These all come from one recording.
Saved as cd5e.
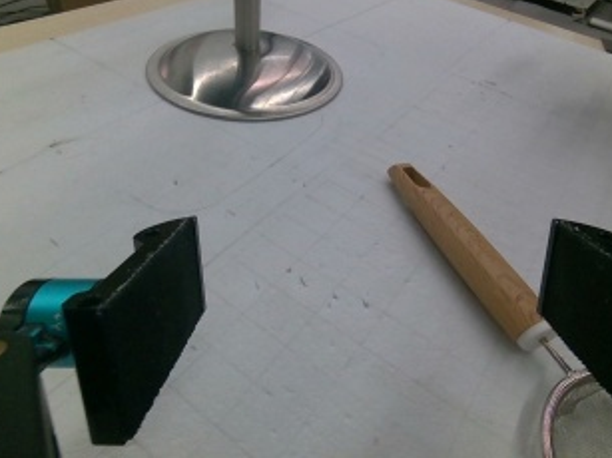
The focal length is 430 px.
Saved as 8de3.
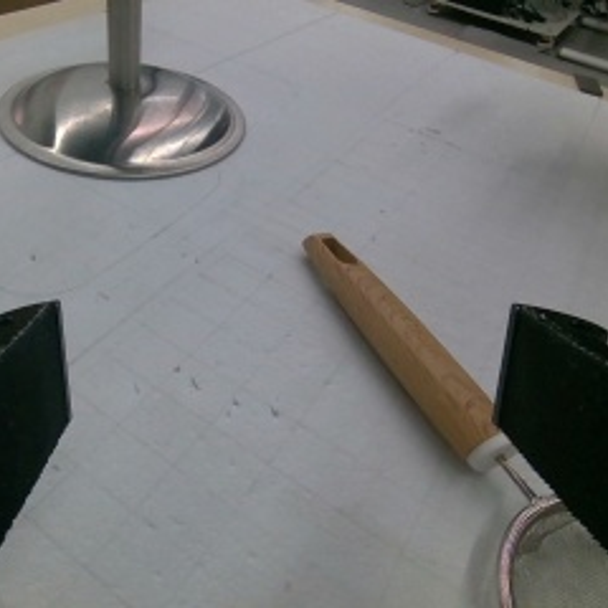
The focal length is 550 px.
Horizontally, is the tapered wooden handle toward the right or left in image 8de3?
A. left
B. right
B. right
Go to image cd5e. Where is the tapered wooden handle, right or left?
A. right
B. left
A. right
